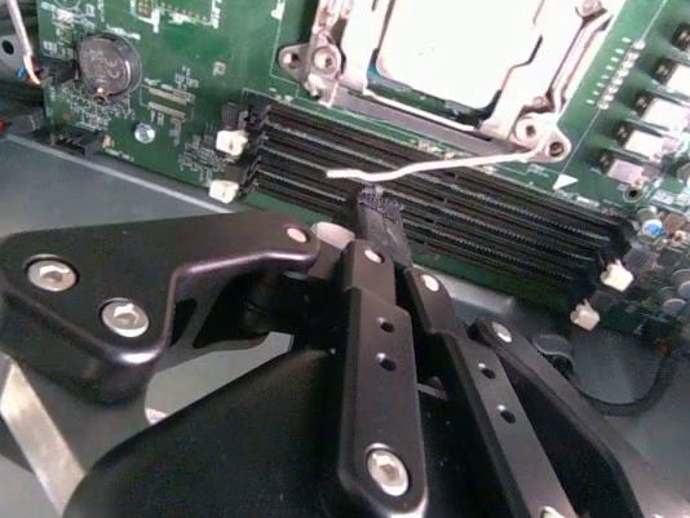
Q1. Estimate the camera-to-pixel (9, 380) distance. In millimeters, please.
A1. 70 mm

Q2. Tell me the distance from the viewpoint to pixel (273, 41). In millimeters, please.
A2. 171 mm

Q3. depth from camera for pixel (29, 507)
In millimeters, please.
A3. 109 mm

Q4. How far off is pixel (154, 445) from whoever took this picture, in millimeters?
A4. 61 mm

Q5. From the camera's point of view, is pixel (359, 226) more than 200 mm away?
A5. no

